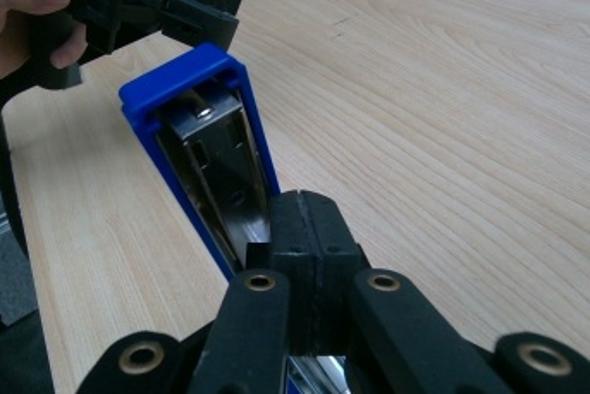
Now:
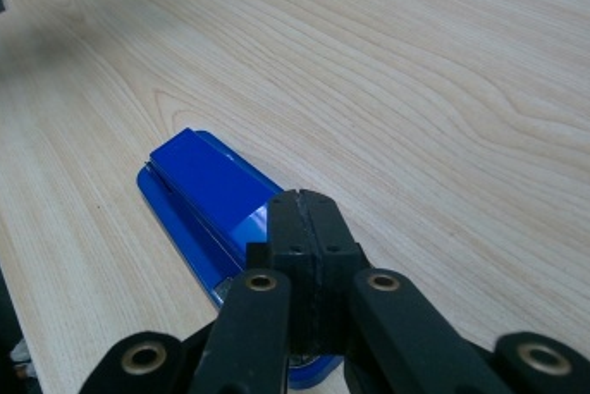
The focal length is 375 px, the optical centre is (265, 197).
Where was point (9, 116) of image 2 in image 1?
[78, 204]
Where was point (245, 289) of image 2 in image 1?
on the gripper
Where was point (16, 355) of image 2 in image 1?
out of view
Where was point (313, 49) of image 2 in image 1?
[419, 168]
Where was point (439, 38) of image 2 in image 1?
[571, 174]
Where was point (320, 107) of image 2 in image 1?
[437, 247]
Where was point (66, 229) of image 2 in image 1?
hidden
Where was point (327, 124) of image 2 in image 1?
[448, 271]
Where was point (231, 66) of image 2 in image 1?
[324, 177]
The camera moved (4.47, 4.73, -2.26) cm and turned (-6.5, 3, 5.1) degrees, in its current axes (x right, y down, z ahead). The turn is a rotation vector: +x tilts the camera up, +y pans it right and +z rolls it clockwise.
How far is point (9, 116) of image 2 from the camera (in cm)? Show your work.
Match in image 1: (78, 204)
Lens distortion: small
With the camera's turn undone = (78, 204) rotated by (6.5, -3, -5.1) degrees = (52, 179)
Disparity in y = 179 − 116 = 63 px
Pixels from centre = 179 − 197 = -18 px
Depth = (focal length × move down − pixels from centre × move ahead) / disparity = (375 × 4.73 − (-18) × (-2.26)) / 63 = (1773.75 − 40.68) / 63 = 1733.07 / 63 = 27.5 cm
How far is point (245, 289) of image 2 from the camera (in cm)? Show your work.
Match in image 1: it moves with the camera, so can't triangulate
Depth ≈ 6.9 cm
